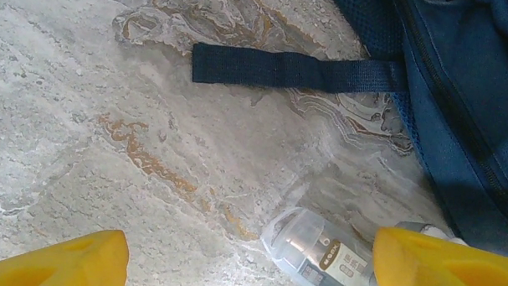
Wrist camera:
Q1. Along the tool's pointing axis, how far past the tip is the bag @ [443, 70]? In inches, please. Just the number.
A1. 6

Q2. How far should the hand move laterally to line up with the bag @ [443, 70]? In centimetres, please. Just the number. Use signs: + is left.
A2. -13

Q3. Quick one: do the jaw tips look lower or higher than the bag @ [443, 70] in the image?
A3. lower

